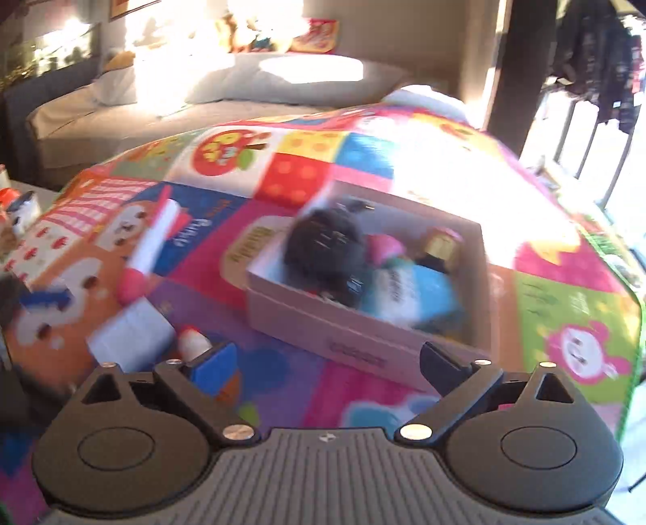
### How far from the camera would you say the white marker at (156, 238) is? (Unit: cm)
From where the picture was taken, the white marker at (156, 238) is about 29.5 cm away.

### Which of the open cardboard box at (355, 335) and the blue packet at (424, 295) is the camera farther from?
Of the pair the open cardboard box at (355, 335) and the blue packet at (424, 295), the one farther out is the blue packet.

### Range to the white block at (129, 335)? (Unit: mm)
The range from the camera to the white block at (129, 335) is 199 mm.

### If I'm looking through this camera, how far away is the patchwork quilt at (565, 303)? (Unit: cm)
The camera is separated from the patchwork quilt at (565, 303) by 30.6 cm.

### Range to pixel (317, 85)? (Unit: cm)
From the lens, pixel (317, 85) is about 117.6 cm away.

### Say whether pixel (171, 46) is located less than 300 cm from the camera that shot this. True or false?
true

